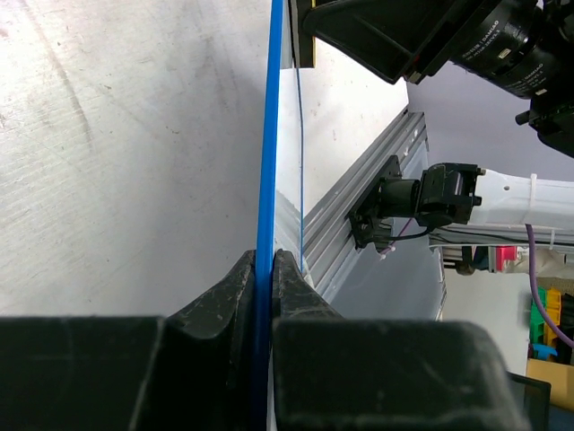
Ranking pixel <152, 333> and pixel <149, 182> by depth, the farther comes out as pixel <149, 182>.
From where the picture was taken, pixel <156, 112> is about 25.9 cm away.
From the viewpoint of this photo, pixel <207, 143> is 29.8 cm away.
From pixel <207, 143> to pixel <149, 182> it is 6.5 cm.
